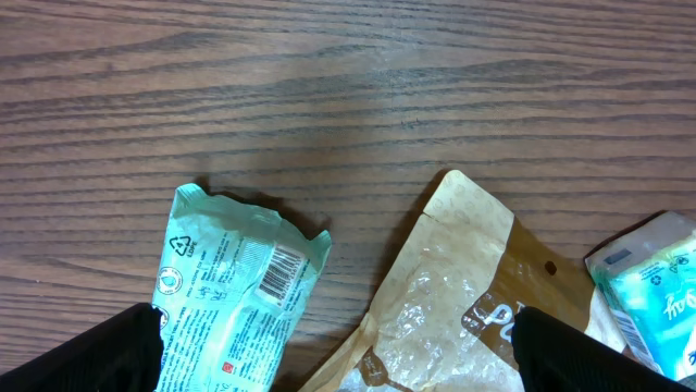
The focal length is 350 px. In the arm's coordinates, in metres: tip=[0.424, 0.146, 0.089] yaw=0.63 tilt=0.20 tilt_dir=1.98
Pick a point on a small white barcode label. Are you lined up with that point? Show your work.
Small white barcode label: at (288, 259)
Going straight down, the gripper lands at: (337, 220)
Offset right in the image ≈ -0.024 m
Offset up in the image ≈ -0.014 m
Image right, in the arm's axes = (cos(yaw), sin(yaw)) = (cos(0.63), sin(0.63)) = (0.808, 0.589)
Image up, in the arm's axes = (-sin(yaw), cos(yaw)) = (-0.589, 0.808)
Move = offset right × image right + offset up × image up = -0.024 × (0.808, 0.589) + (-0.014) × (-0.589, 0.808) = (-0.011, -0.025) m
New position = tip + move = (0.424, 0.146) + (-0.011, -0.025) = (0.413, 0.121) m
Length of the move = √((-0.011)² + (-0.025)²) = 0.027 m
Lined up (within 0.02 m)? 0.027 ≥ 0.02, so no
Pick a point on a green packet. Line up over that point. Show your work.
Green packet: at (240, 265)
Going straight down, the gripper lands at: (337, 220)
Offset right in the image ≈ -0.046 m
Offset up in the image ≈ -0.016 m
Image right, in the arm's axes = (cos(yaw), sin(yaw)) = (cos(0.63), sin(0.63)) = (0.808, 0.589)
Image up, in the arm's axes = (-sin(yaw), cos(yaw)) = (-0.589, 0.808)
Move = offset right × image right + offset up × image up = -0.046 × (0.808, 0.589) + (-0.016) × (-0.589, 0.808) = (-0.028, -0.040) m
New position = tip + move = (0.424, 0.146) + (-0.028, -0.040) = (0.396, 0.106) m
Length of the move = √((-0.028)² + (-0.040)²) = 0.049 m
Lined up to begin with (within 0.02 m)? 0.049 ≥ 0.02, so no
